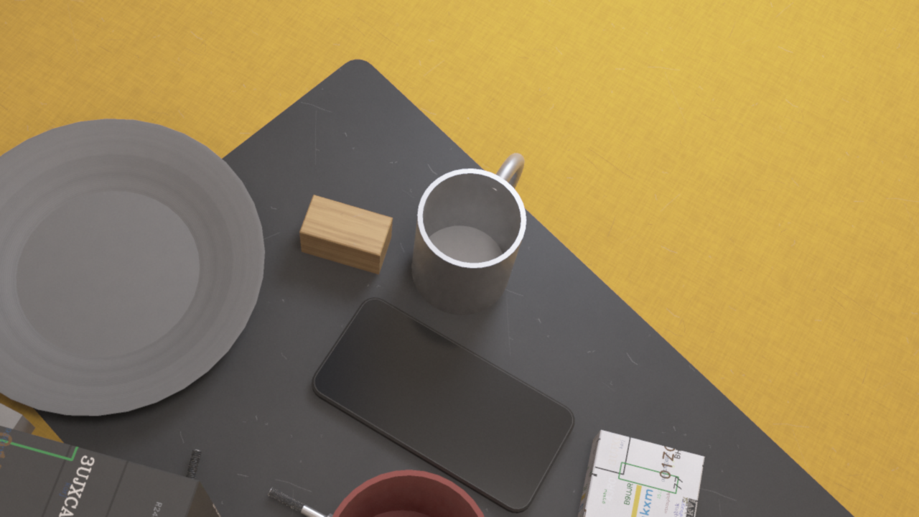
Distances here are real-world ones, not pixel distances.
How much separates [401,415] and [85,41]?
35.8 centimetres

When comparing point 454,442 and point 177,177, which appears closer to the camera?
point 454,442

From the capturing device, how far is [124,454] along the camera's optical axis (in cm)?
71.9

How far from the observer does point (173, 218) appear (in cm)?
77.8

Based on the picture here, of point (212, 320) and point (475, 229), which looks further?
point (475, 229)

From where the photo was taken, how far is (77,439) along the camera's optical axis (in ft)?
2.361

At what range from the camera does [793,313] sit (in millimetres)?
793

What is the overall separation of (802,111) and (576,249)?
0.688 feet

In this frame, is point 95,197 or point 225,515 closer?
point 225,515

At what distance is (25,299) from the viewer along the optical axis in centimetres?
74.8

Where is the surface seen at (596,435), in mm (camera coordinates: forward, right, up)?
(733, 87, -112)

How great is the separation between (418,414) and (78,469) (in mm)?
250

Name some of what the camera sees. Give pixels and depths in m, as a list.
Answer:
- mug (469, 233): 0.792 m
- phone (444, 404): 0.739 m

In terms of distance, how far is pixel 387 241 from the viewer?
76.9cm

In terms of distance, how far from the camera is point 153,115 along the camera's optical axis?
811mm

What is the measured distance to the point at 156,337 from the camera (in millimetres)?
745

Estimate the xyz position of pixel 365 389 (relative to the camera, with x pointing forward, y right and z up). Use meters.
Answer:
(0.739, -0.060, -0.084)

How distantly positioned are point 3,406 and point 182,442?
0.354ft
